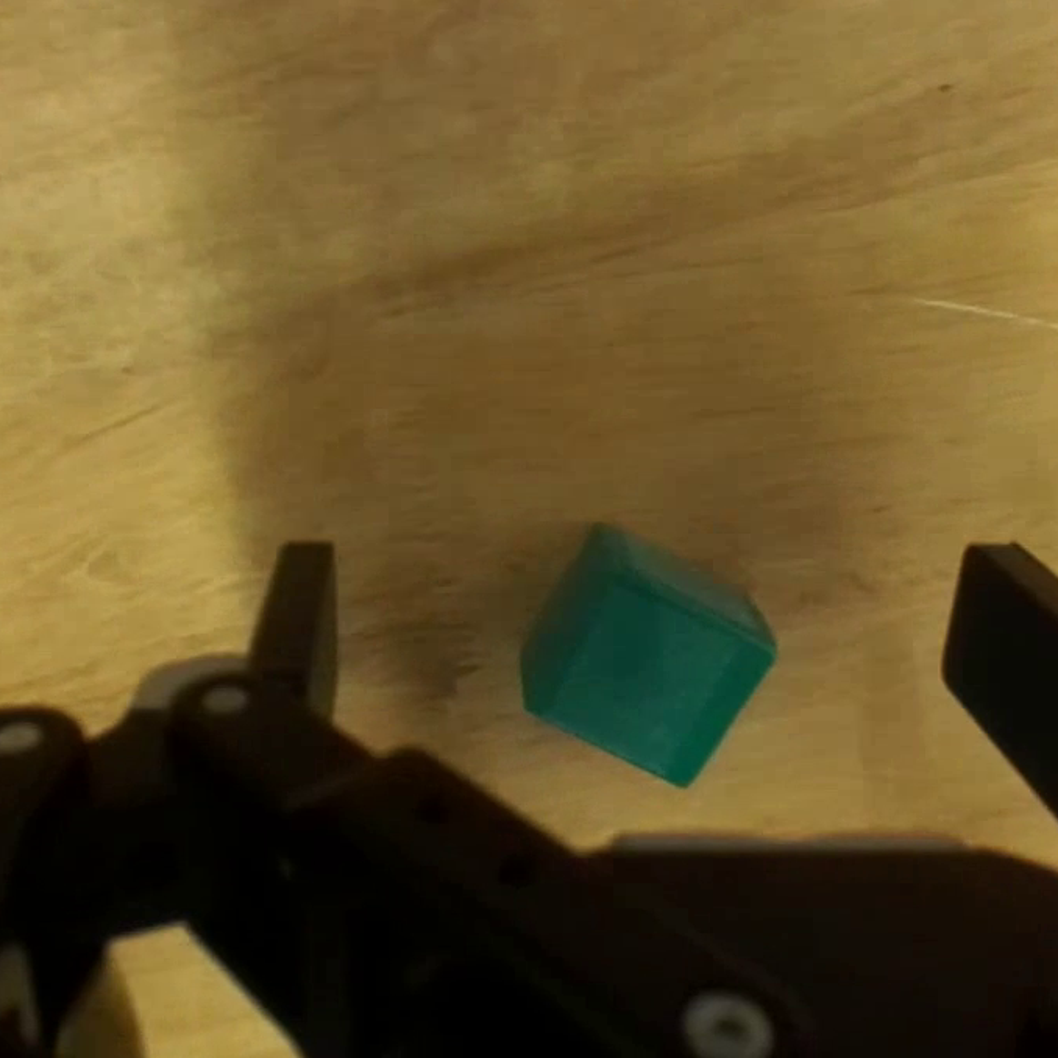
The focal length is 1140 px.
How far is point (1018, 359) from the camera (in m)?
0.210
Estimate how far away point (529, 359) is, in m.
0.213
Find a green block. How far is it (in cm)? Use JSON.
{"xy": [649, 649], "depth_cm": 19.5}
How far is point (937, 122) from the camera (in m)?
0.201
